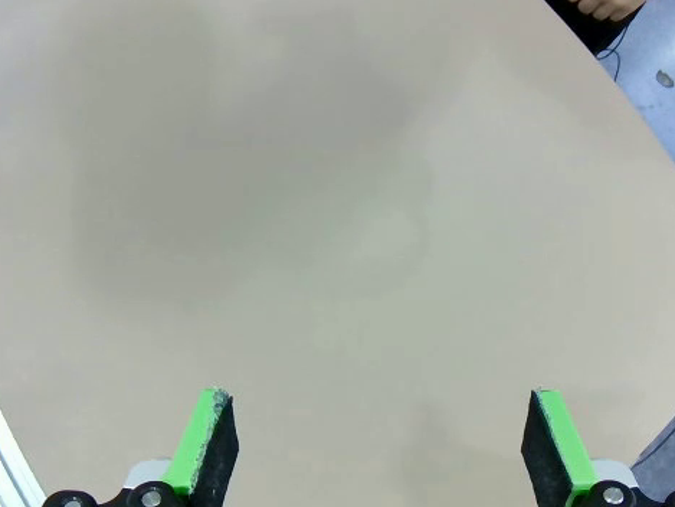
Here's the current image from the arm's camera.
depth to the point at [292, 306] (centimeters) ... 35.5
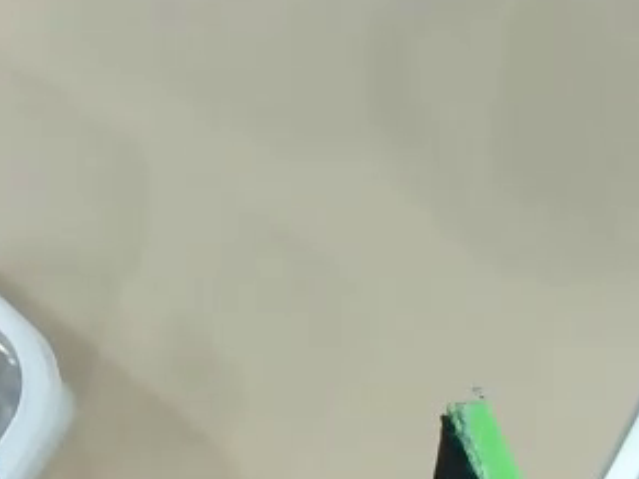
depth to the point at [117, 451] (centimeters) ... 42.0
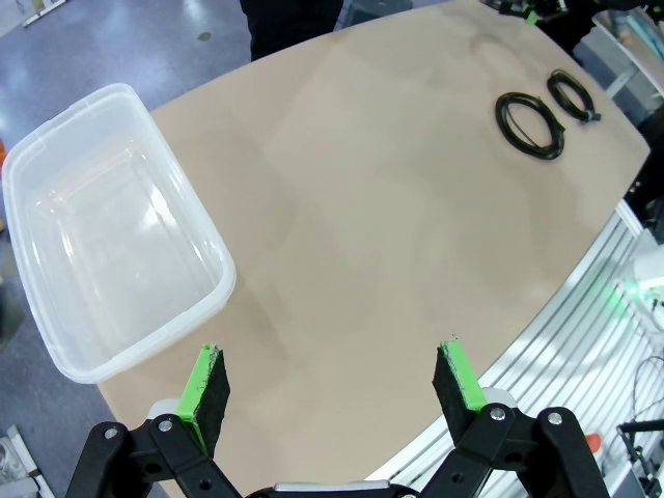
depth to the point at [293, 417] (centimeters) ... 40.4
